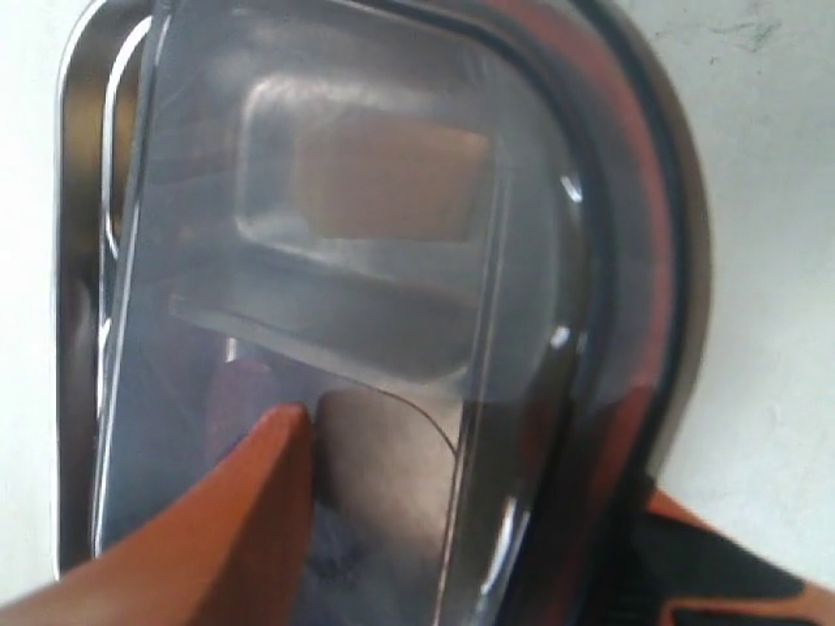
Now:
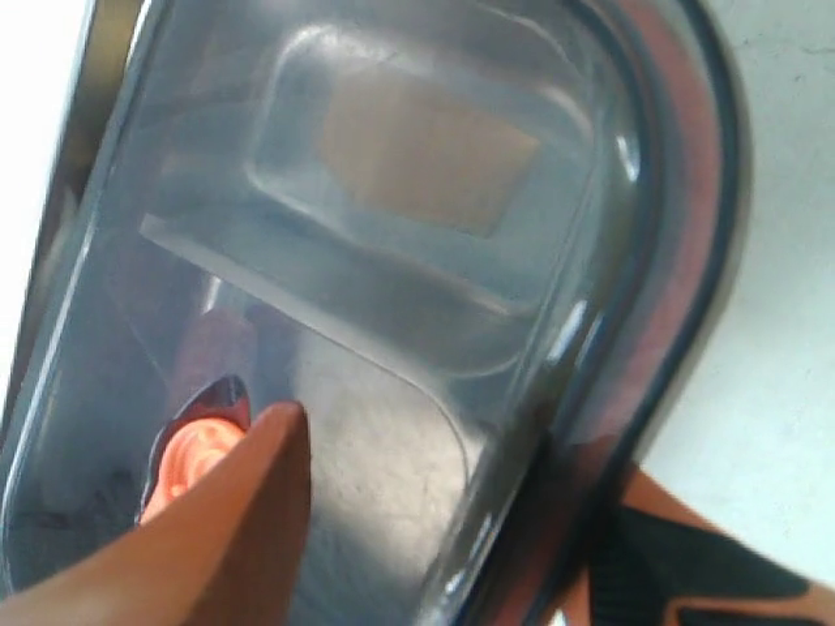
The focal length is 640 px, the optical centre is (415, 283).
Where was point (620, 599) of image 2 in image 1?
on the gripper
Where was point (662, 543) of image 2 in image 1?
on the gripper
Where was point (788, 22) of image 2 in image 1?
[694, 7]
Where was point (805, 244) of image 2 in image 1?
[753, 223]
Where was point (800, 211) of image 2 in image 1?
[741, 191]
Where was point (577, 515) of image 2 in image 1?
on the gripper
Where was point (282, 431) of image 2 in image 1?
on the gripper
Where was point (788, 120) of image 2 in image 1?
[712, 103]
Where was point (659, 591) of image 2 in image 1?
on the gripper
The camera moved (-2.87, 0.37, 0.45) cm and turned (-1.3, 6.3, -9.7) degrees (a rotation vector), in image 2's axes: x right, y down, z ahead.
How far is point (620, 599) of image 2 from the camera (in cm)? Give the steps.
Match in image 1: it moves with the camera, so can't triangulate
Depth by eye ≈ 7.7 cm
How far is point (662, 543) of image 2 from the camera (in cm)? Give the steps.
Match in image 1: it moves with the camera, so can't triangulate
Depth by eye ≈ 7.3 cm
